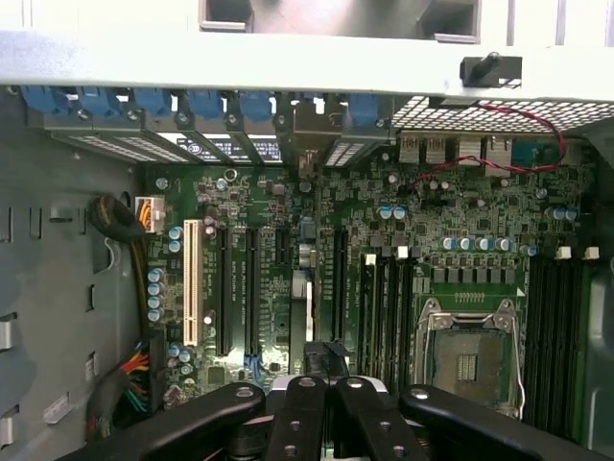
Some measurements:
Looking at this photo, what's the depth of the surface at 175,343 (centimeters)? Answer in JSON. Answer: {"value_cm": 26.5}
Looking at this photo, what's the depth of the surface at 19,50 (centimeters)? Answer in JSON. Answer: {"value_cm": 11.2}
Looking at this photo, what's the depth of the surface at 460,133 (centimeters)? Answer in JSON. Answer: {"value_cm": 23.3}
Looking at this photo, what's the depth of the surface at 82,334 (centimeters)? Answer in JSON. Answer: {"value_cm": 20.2}
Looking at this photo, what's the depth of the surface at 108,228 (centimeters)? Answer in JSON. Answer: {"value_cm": 20.1}
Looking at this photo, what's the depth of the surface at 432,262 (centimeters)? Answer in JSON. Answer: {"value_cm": 27.1}
